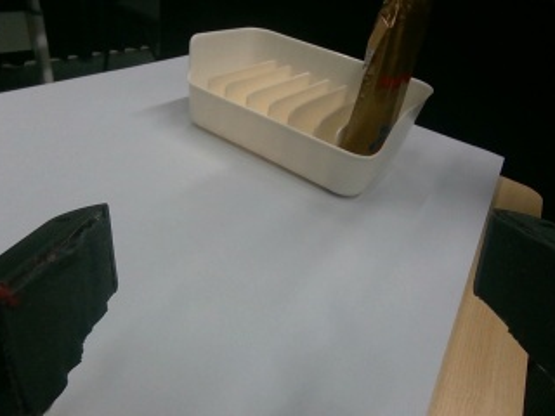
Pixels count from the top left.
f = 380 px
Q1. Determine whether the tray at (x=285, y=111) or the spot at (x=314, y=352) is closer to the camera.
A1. the spot at (x=314, y=352)

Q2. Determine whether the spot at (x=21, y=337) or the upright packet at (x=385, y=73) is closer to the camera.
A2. the spot at (x=21, y=337)

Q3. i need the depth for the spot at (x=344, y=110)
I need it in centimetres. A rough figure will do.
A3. roughly 36 centimetres

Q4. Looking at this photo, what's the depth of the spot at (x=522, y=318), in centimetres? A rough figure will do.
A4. roughly 8 centimetres

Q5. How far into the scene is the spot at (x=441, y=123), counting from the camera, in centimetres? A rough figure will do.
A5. roughly 79 centimetres

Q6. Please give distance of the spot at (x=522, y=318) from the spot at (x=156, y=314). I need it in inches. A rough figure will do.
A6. roughly 8 inches

